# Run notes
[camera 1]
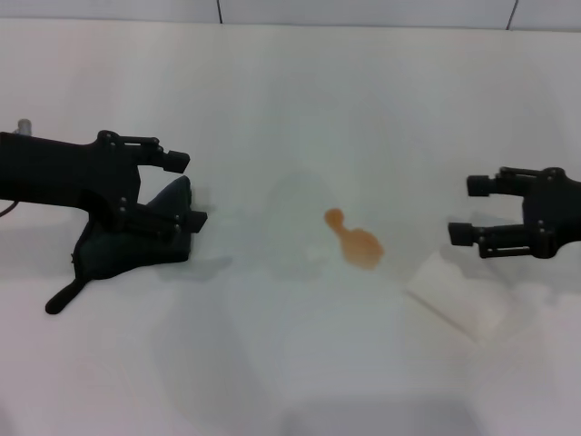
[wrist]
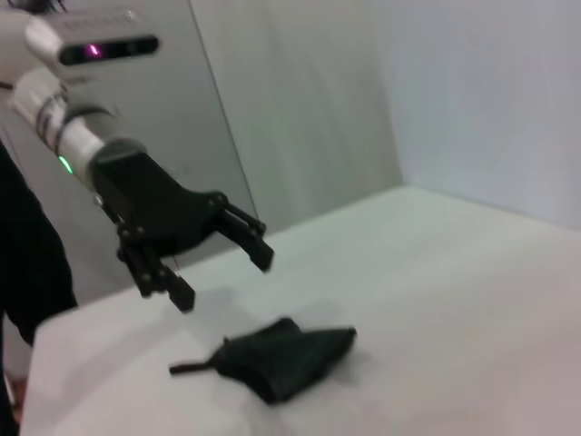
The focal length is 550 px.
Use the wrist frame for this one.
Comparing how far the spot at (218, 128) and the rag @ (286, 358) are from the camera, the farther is the spot at (218, 128).
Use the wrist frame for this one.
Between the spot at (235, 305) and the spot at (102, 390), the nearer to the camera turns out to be the spot at (102, 390).
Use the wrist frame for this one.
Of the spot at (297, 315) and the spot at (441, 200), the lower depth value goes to the spot at (297, 315).
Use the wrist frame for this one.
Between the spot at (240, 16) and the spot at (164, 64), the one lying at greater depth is the spot at (164, 64).
